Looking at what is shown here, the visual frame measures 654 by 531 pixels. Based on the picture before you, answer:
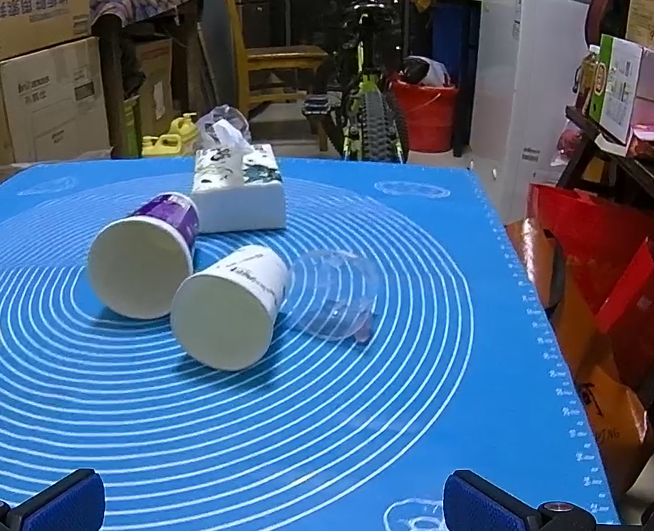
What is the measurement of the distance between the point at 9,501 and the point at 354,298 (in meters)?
0.291

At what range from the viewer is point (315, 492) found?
0.851ft

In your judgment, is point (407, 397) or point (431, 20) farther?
point (431, 20)

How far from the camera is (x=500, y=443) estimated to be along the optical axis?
0.960ft

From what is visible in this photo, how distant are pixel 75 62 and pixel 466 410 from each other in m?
1.316

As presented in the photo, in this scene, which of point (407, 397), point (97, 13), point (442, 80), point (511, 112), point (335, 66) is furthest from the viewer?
point (442, 80)

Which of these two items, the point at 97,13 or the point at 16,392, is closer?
the point at 16,392

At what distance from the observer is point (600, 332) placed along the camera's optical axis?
0.738 m

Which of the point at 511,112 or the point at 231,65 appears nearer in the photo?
the point at 511,112

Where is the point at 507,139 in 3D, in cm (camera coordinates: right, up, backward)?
(54.8, 39.4, -153.4)

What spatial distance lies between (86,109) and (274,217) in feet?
3.424

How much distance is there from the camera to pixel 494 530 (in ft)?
0.330

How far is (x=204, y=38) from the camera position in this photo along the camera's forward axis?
207.8 centimetres

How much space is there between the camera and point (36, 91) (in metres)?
1.087

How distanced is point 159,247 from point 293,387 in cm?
14.2

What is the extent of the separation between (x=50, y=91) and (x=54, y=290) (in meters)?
0.949

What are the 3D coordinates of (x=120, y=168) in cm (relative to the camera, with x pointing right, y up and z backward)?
(-28.9, 14.6, -71.6)

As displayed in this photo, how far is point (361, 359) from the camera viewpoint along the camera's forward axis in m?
0.357

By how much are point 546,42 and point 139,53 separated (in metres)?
1.245

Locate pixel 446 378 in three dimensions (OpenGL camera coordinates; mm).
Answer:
(80, -73, -343)

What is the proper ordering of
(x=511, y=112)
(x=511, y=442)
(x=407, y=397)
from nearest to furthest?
1. (x=511, y=442)
2. (x=407, y=397)
3. (x=511, y=112)

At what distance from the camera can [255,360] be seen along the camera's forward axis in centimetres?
33.5

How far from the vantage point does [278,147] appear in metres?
2.330
